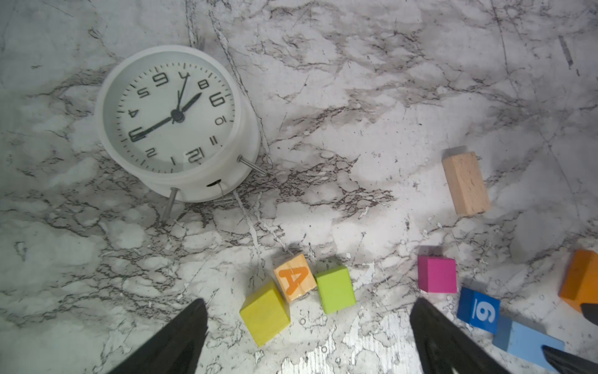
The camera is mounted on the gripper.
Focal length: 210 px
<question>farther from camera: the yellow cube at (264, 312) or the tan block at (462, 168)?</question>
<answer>the tan block</answer>
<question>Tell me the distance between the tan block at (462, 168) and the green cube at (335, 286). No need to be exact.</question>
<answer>approximately 0.17 metres</answer>
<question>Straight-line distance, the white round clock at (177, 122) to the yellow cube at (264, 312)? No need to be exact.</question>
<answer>approximately 0.15 metres</answer>
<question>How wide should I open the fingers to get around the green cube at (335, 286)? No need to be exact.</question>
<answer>approximately 0.03 metres</answer>
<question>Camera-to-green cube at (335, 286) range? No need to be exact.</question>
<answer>approximately 0.19 metres</answer>
